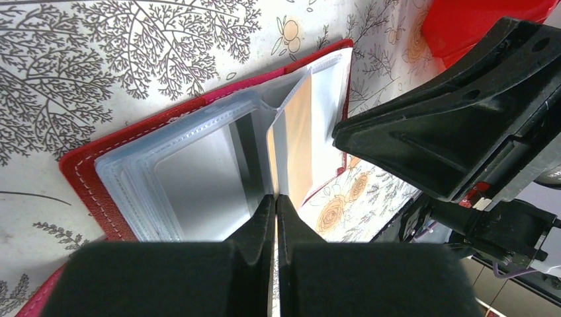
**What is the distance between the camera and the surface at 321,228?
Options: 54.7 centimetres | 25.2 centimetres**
25.2 centimetres

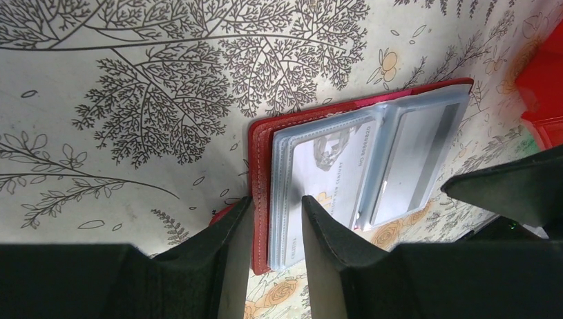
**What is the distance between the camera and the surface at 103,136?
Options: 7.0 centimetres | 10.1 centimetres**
10.1 centimetres

